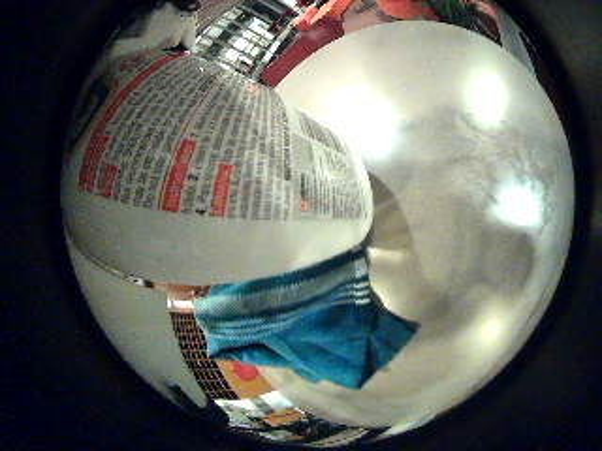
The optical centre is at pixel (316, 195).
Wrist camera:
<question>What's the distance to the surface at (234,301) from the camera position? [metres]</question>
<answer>0.064 metres</answer>
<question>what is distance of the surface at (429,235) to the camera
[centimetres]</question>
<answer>8.5 centimetres</answer>
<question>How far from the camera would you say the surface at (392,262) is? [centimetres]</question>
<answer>9.9 centimetres</answer>
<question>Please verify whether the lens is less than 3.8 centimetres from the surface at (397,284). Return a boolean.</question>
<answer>false</answer>
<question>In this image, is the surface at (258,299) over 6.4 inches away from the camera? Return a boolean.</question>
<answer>false</answer>
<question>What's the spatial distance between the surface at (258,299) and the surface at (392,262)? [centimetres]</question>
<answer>10.3 centimetres</answer>
